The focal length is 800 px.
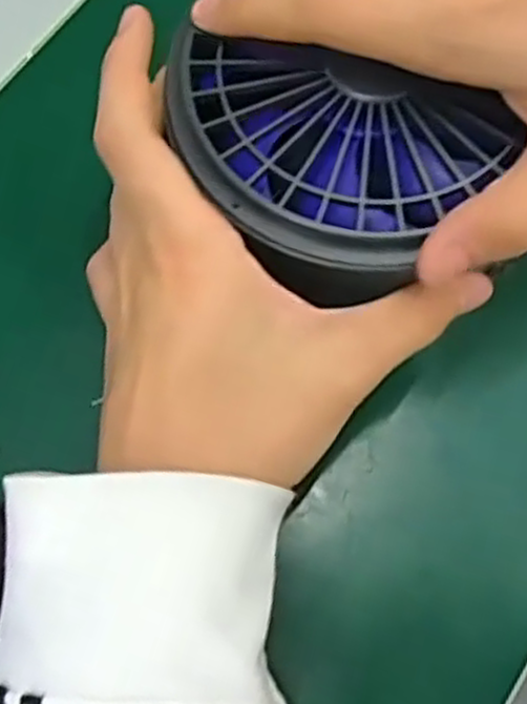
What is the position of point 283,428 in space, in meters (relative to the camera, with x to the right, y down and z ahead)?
(0.005, 0.022, 0.236)

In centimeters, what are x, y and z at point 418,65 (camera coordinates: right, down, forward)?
(4.6, -8.7, 24.3)

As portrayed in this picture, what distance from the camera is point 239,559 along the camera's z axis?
22.8cm

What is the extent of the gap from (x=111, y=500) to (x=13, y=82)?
220 millimetres

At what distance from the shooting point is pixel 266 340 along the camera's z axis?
23.8 centimetres

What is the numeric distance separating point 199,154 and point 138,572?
130mm

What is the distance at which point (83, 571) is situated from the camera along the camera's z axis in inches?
8.62

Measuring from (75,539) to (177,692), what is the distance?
0.157 feet

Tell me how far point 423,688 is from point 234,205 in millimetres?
175

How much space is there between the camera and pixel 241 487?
8.99 inches

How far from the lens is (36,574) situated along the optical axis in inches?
8.77

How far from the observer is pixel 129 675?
0.207 m

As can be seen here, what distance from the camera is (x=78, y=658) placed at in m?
0.211

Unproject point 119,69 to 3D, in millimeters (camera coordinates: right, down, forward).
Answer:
(-45, -87, 237)

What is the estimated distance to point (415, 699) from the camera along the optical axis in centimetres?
28.3

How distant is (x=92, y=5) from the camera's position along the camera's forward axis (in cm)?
36.5
